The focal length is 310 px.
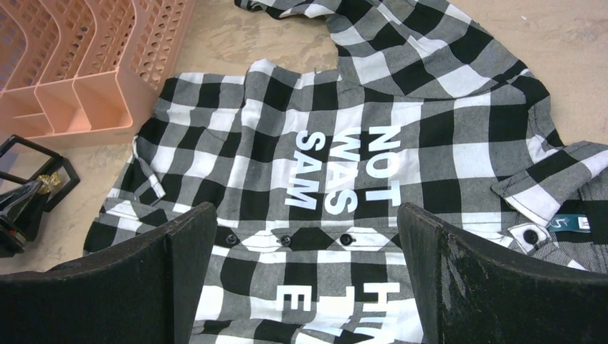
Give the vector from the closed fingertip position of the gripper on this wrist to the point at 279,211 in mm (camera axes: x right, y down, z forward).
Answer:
(-33, 23, 205)

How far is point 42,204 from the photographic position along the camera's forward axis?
1.534ft

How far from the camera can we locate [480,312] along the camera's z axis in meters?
0.079

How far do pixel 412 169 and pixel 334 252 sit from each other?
12.1 centimetres

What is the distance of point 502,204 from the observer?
0.294m

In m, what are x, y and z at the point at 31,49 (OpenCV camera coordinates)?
(-0.546, -0.250, 0.605)

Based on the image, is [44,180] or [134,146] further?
[44,180]

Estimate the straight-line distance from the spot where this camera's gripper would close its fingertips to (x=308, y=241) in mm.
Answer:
191

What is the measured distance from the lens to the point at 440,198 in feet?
1.030

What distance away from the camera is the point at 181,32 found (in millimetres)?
556

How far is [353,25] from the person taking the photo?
44.1cm

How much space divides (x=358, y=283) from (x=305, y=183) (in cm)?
12.7

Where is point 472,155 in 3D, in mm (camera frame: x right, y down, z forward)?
(169, -22, 322)

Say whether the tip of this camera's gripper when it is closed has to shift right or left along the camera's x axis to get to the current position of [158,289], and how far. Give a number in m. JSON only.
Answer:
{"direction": "left", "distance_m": 0.044}

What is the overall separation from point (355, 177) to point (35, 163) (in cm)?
57.0

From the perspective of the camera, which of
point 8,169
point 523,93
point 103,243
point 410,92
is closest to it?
point 523,93

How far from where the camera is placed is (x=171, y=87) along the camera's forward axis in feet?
1.550

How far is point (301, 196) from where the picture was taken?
35.9 cm

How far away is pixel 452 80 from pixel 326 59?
0.171 metres

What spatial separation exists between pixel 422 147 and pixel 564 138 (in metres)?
0.136

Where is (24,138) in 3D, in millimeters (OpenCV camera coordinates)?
(-432, -58, 465)

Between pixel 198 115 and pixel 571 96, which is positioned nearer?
pixel 571 96

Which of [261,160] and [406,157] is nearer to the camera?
[406,157]

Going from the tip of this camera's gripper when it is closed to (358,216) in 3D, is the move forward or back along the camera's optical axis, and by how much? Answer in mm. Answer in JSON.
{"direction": "forward", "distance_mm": 183}

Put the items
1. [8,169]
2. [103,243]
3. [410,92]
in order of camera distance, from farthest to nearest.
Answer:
[8,169] → [103,243] → [410,92]

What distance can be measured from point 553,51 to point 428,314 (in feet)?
1.236

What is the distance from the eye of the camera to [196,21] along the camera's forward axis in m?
0.567
